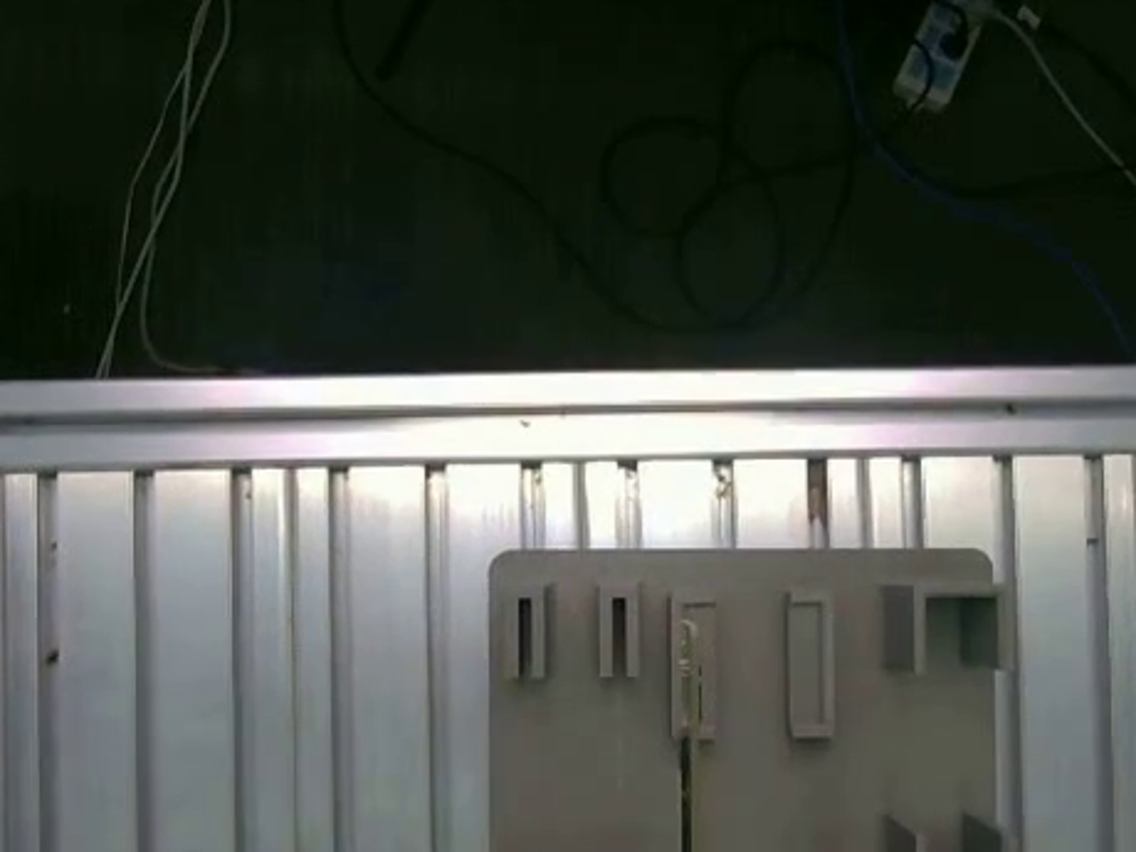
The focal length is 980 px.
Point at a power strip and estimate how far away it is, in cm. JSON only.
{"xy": [929, 75], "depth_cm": 124.5}
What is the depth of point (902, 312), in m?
1.248
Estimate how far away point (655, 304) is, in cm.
123.6
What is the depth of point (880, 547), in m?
0.409
